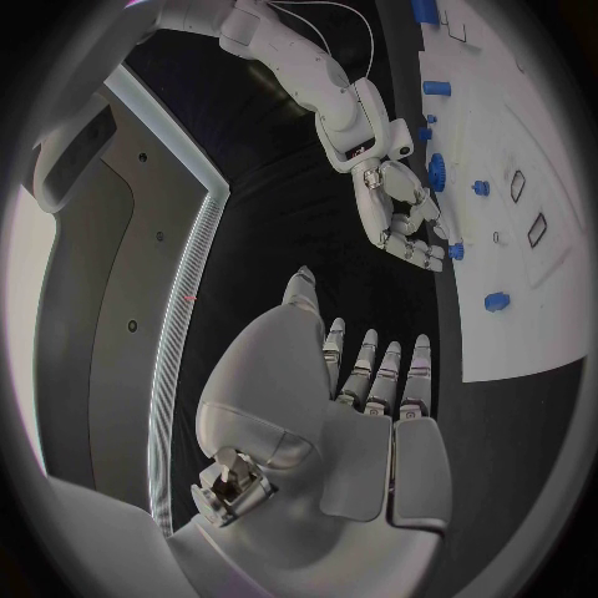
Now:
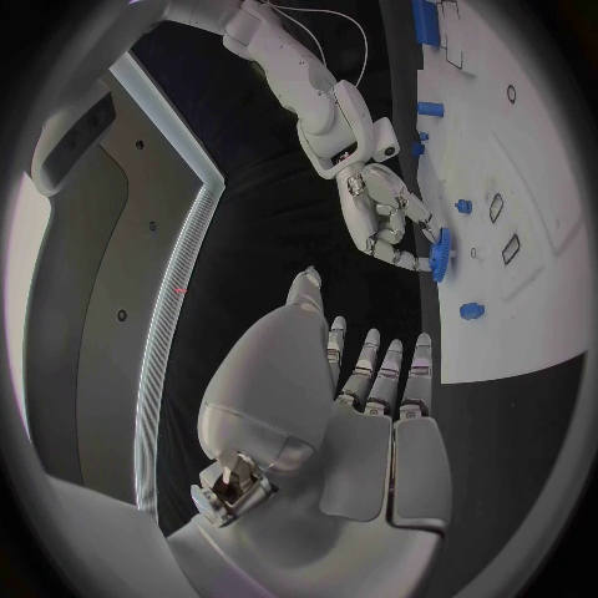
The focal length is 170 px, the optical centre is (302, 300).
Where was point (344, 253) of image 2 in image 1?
[352, 250]
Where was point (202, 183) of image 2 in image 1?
[207, 191]
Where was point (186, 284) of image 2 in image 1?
[195, 292]
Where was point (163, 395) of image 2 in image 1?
[176, 402]
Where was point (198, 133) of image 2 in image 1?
[201, 142]
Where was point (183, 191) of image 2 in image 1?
[189, 200]
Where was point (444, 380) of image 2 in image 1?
[465, 379]
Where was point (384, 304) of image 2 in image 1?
[397, 300]
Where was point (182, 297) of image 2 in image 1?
[192, 304]
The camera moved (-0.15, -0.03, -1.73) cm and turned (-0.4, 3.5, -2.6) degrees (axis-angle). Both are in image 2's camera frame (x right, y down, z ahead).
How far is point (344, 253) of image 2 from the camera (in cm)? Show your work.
Match in image 1: (352, 250)
Lens distortion: too large to triangulate
Depth ~ 71.9 cm
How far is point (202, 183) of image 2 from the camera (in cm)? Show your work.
Match in image 1: (207, 191)
Lens distortion: too large to triangulate
Depth ~ 141.1 cm
